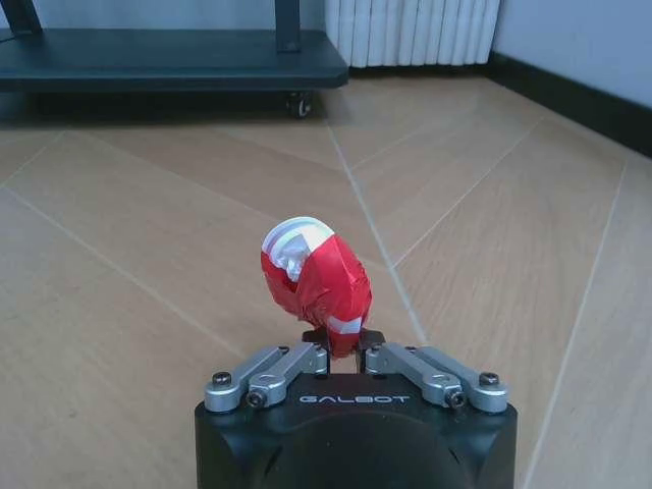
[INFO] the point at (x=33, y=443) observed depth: 21.2 centimeters
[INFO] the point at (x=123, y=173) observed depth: 47.9 centimeters
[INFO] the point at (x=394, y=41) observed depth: 84.0 centimeters
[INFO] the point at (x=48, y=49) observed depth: 67.0 centimeters
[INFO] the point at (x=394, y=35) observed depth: 83.3 centimeters
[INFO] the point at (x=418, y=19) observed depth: 81.9 centimeters
